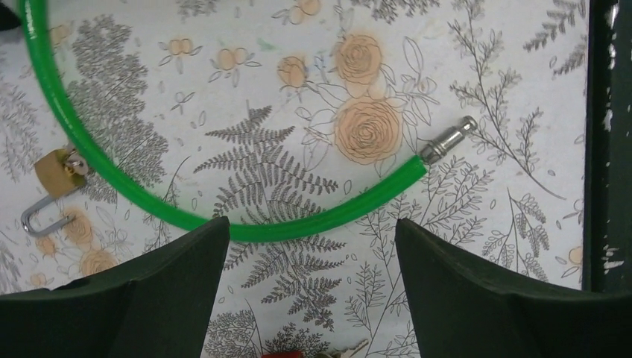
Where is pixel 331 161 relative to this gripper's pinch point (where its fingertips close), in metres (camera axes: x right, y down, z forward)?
(0.011, -0.032, 0.049)

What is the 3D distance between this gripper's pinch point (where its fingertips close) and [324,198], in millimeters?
56

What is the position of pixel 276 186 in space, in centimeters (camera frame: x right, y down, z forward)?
(-2.7, 0.2, 20.9)

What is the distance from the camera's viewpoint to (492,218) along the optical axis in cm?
18.5

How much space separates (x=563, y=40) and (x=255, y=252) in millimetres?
216

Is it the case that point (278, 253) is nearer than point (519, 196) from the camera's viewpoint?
No

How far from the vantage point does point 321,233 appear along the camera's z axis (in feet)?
0.686

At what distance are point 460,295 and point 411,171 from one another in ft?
0.357

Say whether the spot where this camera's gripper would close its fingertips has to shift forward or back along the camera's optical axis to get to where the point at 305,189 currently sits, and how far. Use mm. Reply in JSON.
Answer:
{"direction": "forward", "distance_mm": 56}

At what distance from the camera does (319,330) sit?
223 mm

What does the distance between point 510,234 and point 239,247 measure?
171 mm

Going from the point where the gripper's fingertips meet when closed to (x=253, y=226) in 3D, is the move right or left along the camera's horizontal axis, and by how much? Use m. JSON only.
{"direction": "left", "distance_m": 0.041}

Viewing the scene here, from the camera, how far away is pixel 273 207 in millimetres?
213

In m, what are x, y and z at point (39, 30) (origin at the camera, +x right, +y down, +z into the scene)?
(-0.192, -0.105, 0.220)

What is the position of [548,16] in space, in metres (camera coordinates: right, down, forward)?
(0.117, -0.084, 0.160)

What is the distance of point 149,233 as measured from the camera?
9.38 inches

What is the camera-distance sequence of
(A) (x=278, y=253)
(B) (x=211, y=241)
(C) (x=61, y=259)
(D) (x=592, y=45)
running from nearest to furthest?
(B) (x=211, y=241), (D) (x=592, y=45), (A) (x=278, y=253), (C) (x=61, y=259)

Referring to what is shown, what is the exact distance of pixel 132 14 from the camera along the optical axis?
208 millimetres

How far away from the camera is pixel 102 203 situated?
24.3cm

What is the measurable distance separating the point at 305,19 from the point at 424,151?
0.103 metres

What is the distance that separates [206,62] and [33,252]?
22.7cm

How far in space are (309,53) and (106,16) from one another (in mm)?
143

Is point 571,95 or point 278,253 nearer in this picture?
point 571,95

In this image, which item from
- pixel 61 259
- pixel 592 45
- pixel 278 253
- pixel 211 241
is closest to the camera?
pixel 211 241

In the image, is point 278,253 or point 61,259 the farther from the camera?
point 61,259

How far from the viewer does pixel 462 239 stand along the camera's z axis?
0.190 meters

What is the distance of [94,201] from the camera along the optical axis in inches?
9.61
